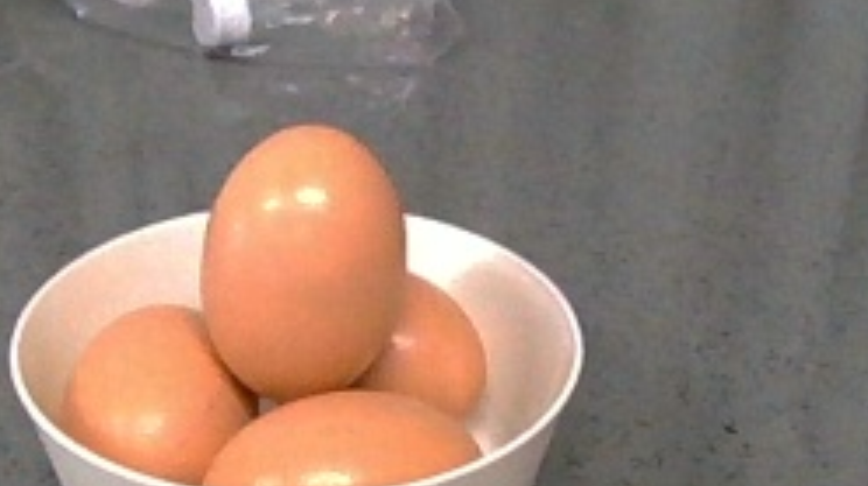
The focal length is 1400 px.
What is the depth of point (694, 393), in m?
0.362
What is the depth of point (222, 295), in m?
0.282
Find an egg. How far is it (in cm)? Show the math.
Location: (302, 263)
Opposite edges: (302, 127), (302, 393)
Span in pixels = 393 - 127 = 266 px
Real span ≈ 5.5 cm
Depth = focal length * real span / span in pixels = 1400 * 5.5 / 266 = 28.9 cm
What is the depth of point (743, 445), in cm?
34.2
